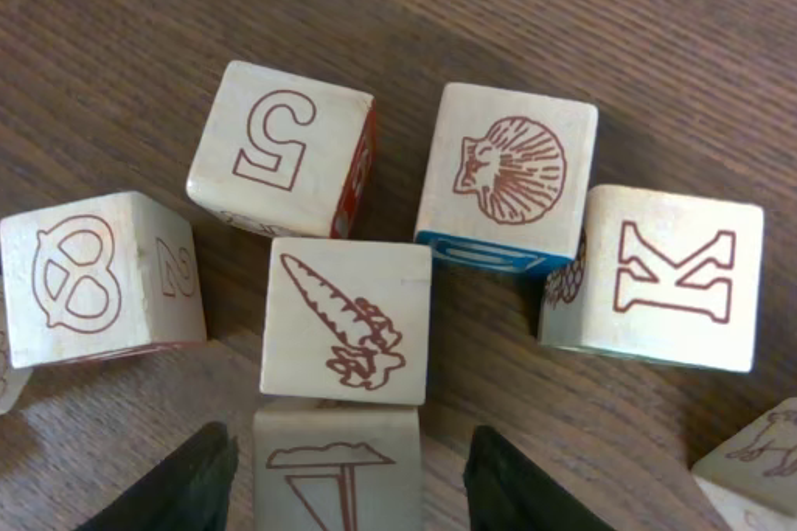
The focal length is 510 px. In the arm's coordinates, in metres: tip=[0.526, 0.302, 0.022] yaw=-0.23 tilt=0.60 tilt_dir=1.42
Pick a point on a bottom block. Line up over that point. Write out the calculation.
Bottom block: pixel (339, 474)
Where the gripper would land: (345, 450)
Offset right in the picture: about -0.001 m
Offset up in the picture: about -0.002 m
Picture right, in the arm's axes = (cos(yaw), sin(yaw)) = (cos(-0.23), sin(-0.23)) = (0.974, -0.228)
Picture up, in the arm's axes = (-sin(yaw), cos(yaw)) = (0.228, 0.974)
Move = offset right * picture right + offset up * picture up = -0.001 * (0.974, -0.228) + (-0.002) * (0.228, 0.974) = (-0.001, -0.002) m
Goal = tip + move = (0.526, 0.302) + (-0.001, -0.002) = (0.525, 0.300) m
Length of the move = sqrt((-0.001)^2 + (-0.002)^2) = 0.002 m
Lined up to begin with (within 0.02 m)? 0.002 < 0.02, so yes
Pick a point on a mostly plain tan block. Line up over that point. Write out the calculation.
Mostly plain tan block: pixel (104, 300)
Where the gripper would land: (345, 450)
Offset right in the picture: about -0.046 m
Offset up in the picture: about 0.028 m
Picture right, in the arm's axes = (cos(yaw), sin(yaw)) = (cos(-0.23), sin(-0.23)) = (0.974, -0.228)
Picture up, in the arm's axes = (-sin(yaw), cos(yaw)) = (0.228, 0.974)
Move = offset right * picture right + offset up * picture up = -0.046 * (0.974, -0.228) + 0.028 * (0.228, 0.974) = (-0.038, 0.038) m
Goal = tip + move = (0.526, 0.302) + (-0.038, 0.038) = (0.488, 0.340) m
Length of the move = sqrt((-0.038)^2 + 0.038^2) = 0.054 m
Lined up to begin with (within 0.02 m)? 0.054 >= 0.02, so no
